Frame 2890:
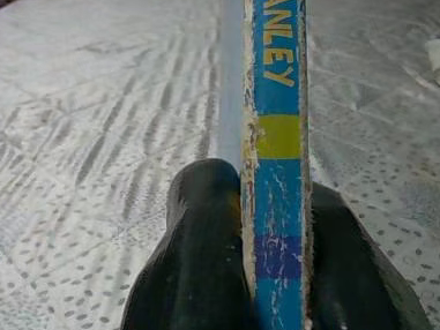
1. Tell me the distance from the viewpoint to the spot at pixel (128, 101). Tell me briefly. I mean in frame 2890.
Maybe 74.3cm.
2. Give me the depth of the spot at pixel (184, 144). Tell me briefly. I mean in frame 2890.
About 61.7cm from the camera.
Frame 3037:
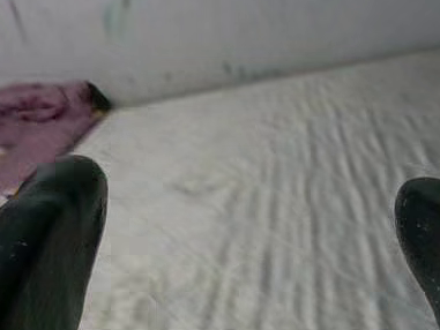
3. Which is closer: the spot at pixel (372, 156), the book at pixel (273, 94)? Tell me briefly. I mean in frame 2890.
I'd say the book at pixel (273, 94).
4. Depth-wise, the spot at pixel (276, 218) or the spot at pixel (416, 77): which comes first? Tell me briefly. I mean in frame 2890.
The spot at pixel (276, 218) is closer.
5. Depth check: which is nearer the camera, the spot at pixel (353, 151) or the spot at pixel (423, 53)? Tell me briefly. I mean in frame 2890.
The spot at pixel (353, 151).
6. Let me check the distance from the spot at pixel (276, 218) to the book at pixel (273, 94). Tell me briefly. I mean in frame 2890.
roughly 1.8cm
